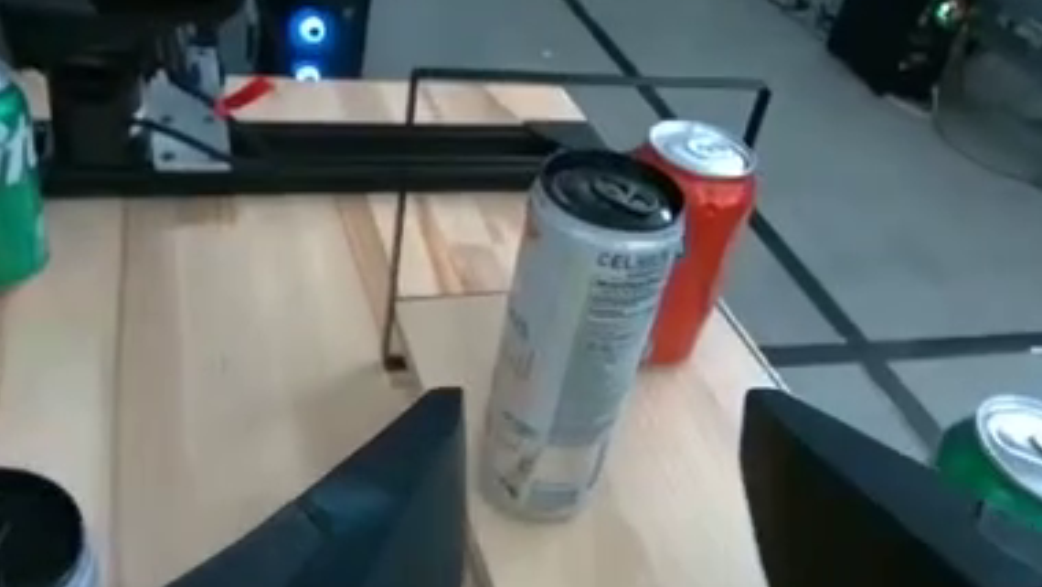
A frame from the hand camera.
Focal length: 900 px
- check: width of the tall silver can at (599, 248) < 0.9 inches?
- no
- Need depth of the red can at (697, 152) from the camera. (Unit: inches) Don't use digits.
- seventeen inches
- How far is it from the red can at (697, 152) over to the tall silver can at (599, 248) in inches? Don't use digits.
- six inches
